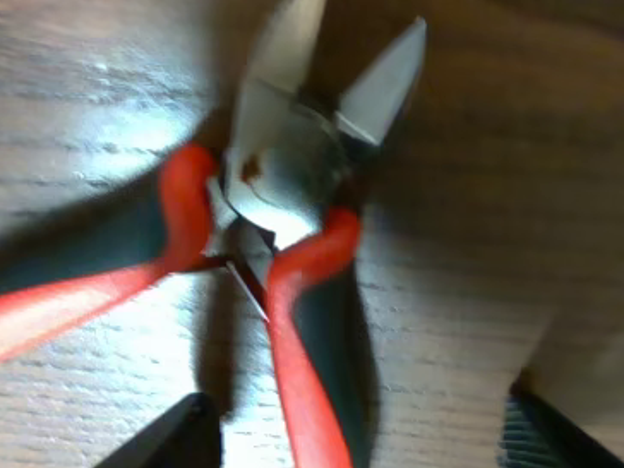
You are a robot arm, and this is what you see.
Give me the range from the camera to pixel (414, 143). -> 2.8 inches, roughly.
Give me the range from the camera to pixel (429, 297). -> 3.3 inches, roughly.
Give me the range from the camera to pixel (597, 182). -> 2.8 inches, roughly.
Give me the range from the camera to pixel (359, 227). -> 2.8 inches, roughly.
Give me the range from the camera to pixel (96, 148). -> 3.0 inches, roughly.
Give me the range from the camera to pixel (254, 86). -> 2.6 inches, roughly.
